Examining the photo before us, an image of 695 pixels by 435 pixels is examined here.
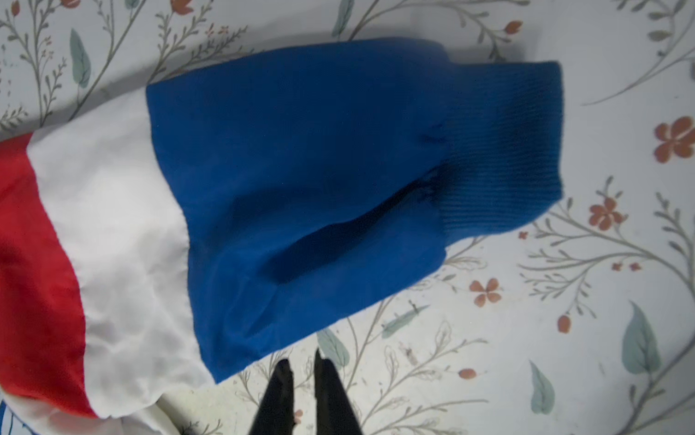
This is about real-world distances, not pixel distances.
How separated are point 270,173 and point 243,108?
0.03m

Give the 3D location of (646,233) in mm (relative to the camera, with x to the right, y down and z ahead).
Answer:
(126, 6, 150)

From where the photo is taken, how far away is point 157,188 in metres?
0.15

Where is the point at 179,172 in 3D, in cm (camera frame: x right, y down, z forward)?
(-8.8, -2.2, 15.1)

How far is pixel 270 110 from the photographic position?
140mm

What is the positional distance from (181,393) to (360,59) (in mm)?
215

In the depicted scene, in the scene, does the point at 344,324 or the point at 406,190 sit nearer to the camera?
the point at 406,190

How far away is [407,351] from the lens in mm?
172

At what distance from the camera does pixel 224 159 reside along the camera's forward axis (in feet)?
0.48

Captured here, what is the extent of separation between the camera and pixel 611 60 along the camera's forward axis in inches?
5.47

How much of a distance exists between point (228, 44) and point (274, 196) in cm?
8.0

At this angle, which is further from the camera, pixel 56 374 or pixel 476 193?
pixel 56 374

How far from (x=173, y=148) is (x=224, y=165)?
0.095 feet

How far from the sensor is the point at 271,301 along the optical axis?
0.15m

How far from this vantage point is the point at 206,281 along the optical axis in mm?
152

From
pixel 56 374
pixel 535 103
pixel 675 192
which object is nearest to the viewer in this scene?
pixel 535 103

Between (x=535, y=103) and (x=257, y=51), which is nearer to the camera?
(x=535, y=103)

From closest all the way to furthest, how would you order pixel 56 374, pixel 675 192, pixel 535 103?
pixel 535 103, pixel 675 192, pixel 56 374

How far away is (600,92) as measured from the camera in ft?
0.46

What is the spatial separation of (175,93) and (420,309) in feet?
0.53

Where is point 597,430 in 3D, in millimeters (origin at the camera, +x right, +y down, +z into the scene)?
(117, 94, 168)

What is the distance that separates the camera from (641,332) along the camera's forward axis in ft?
0.52
